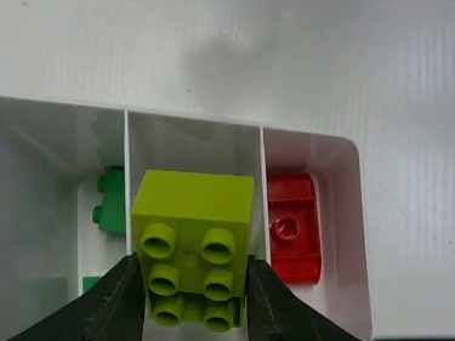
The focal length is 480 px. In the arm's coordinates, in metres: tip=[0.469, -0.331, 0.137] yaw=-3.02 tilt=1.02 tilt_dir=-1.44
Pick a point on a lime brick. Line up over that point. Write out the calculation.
Lime brick: pixel (193, 223)
Going straight down, the gripper lands at: (196, 270)
Gap right in the image ≈ 0.001 m
Gap up in the image ≈ 0.011 m
Image right, in the arm's axes = (cos(yaw), sin(yaw)) = (cos(-3.02), sin(-3.02)) = (-0.993, -0.121)
Image up, in the arm's axes = (-sin(yaw), cos(yaw)) = (0.121, -0.993)
Move = gap right × image right + gap up × image up = 0.001 × (-0.993, -0.121) + 0.011 × (0.121, -0.993) = (0.000, -0.011) m
Goal = tip + move = (0.469, -0.331) + (0.000, -0.011) = (0.469, -0.342) m
Length of the move = √(0.000² + (-0.011)²) = 0.011 m
Lined up before moving (within 0.02 m)? 0.011 < 0.02, so yes
